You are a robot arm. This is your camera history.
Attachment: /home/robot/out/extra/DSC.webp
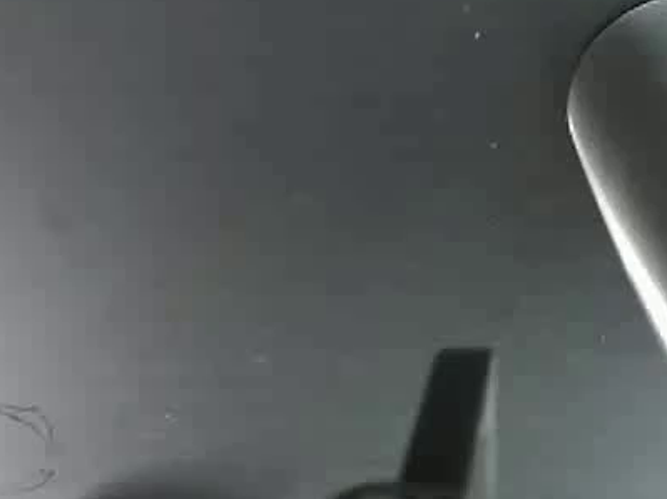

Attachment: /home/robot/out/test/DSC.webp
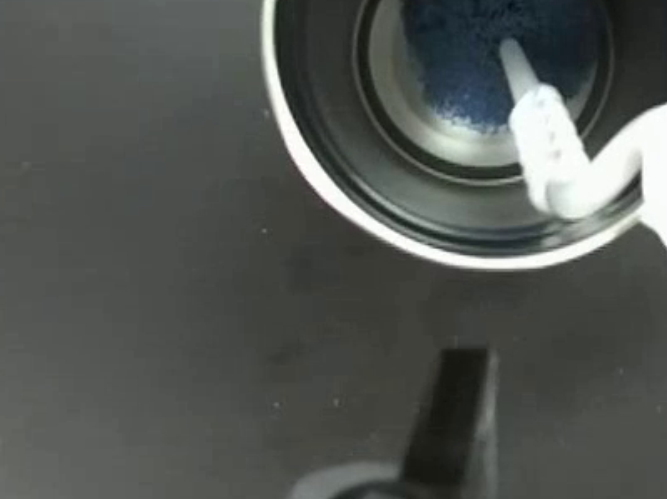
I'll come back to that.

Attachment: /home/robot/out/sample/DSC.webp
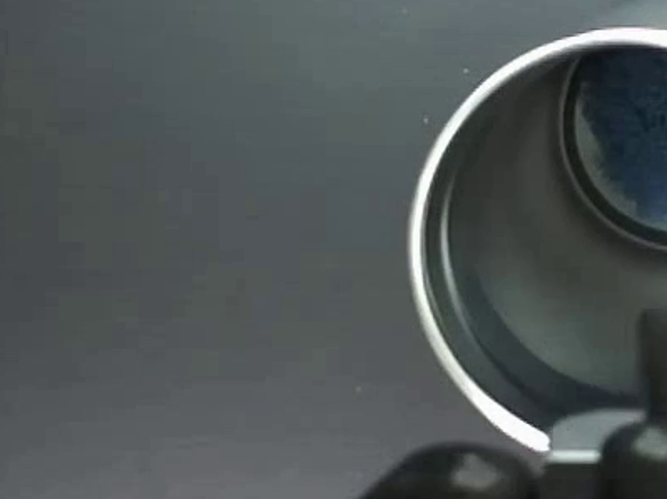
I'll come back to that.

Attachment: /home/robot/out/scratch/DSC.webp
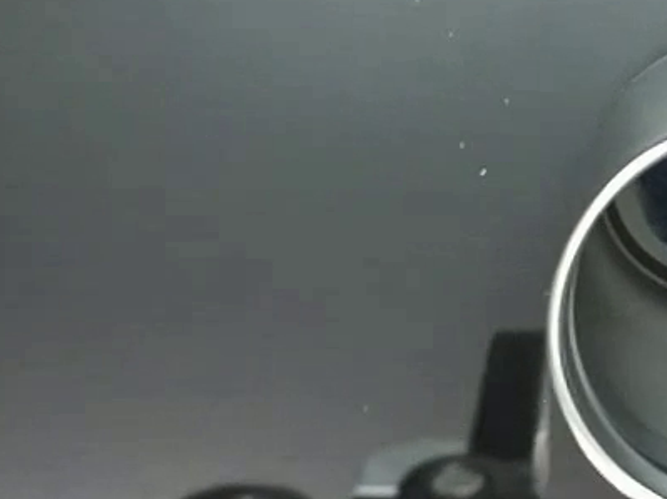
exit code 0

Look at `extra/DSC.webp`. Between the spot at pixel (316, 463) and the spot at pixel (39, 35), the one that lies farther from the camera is the spot at pixel (316, 463).
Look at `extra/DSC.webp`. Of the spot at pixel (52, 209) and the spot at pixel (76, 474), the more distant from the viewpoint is the spot at pixel (76, 474).
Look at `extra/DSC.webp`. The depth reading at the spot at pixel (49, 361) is 0.599 meters.
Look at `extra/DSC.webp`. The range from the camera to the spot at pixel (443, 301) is 0.583 meters.
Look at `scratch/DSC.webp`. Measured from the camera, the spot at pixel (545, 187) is 0.461 meters away.
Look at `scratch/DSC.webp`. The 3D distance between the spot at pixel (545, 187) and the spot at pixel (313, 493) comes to 0.159 meters.
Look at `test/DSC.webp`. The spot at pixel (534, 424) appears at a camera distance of 0.472 meters.
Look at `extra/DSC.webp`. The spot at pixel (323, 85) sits 0.520 meters from the camera.
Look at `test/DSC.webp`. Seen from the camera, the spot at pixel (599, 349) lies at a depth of 0.465 meters.
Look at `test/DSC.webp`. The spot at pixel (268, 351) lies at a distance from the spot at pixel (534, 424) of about 0.105 meters.
